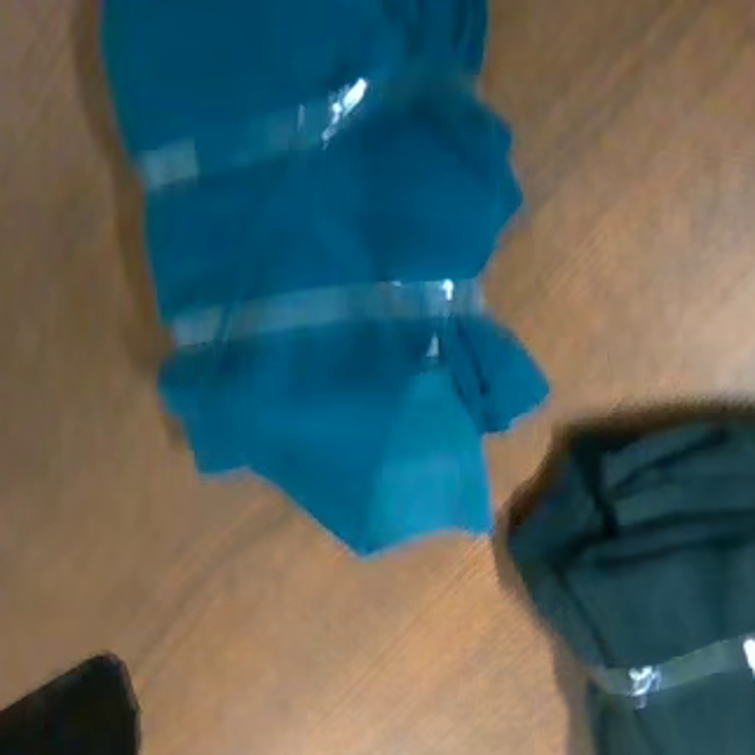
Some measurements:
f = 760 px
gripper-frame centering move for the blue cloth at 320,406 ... 0.049 meters left, then 0.041 meters down
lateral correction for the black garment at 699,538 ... Right
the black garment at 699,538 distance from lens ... 0.293 meters
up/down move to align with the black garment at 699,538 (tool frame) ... 0.092 meters down
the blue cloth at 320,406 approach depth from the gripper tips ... 0.185 meters
